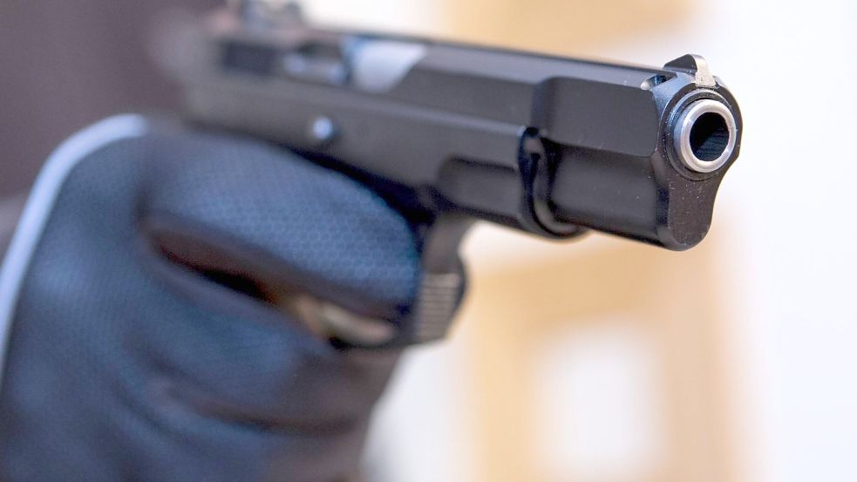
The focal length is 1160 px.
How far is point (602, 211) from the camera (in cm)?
23.9
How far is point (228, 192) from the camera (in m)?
0.310
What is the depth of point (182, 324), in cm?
31.3
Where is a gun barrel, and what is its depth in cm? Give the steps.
Location: (484, 125)
Edges: (187, 77), (728, 168)
Span in the image = √((728 − 187)² + (168 − 77)²) = 549 px
True span ≈ 12.5 cm
Depth = focal length × true span / span in the image = 1160 × 12.5 / 549 = 26.4 cm
